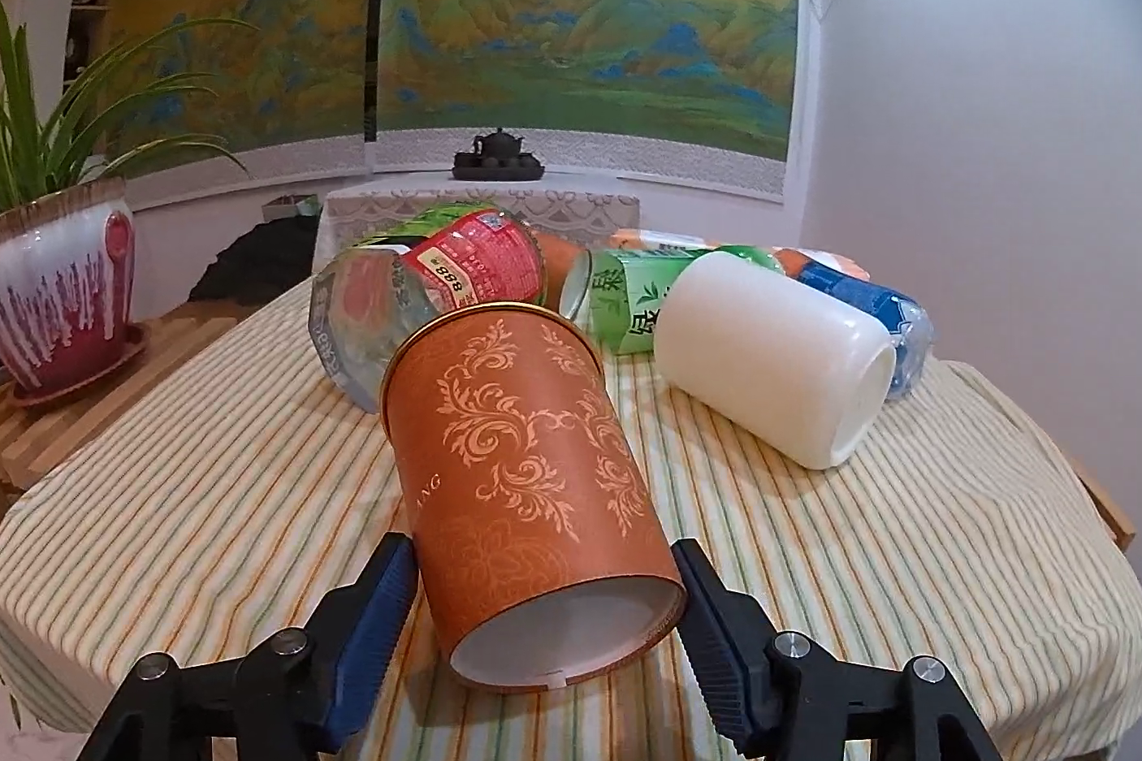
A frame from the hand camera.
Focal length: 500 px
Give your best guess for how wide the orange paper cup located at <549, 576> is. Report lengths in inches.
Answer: That'd be about 2.0 in.
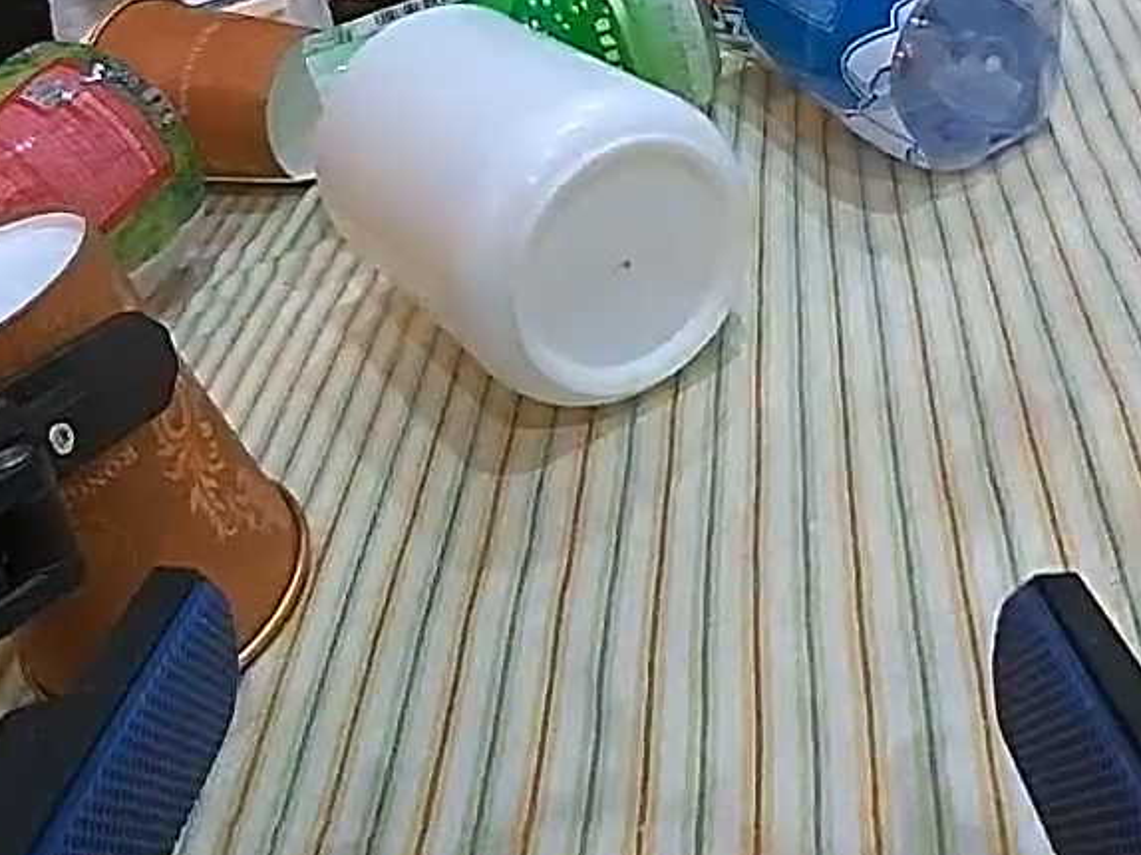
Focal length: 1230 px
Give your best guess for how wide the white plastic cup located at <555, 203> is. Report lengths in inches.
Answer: That'd be about 2.6 in.
